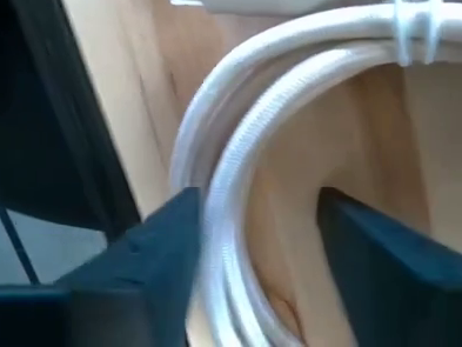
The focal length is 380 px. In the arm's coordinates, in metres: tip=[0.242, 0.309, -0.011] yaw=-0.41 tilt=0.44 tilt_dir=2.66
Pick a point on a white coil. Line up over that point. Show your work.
White coil: at (228, 194)
Spot straight below the gripper: (267, 199)
Gap right in the image ≈ -0.003 m
Gap up in the image ≈ 0.010 m
Image right, in the arm's axes = (cos(yaw), sin(yaw)) = (cos(-0.41), sin(-0.41)) = (0.917, -0.399)
Image up, in the arm's axes = (-sin(yaw), cos(yaw)) = (0.399, 0.917)
Move = gap right · image right + gap up · image up = -0.003 · (0.917, -0.399) + 0.010 · (0.399, 0.917) = (0.001, 0.010) m
Target = tip + move = (0.242, 0.309) + (0.001, 0.010) = (0.243, 0.319) m
Length of the move = √(0.001² + 0.010²) = 0.010 m
Lined up to begin with (within 0.02 m)? 0.010 < 0.02, so yes
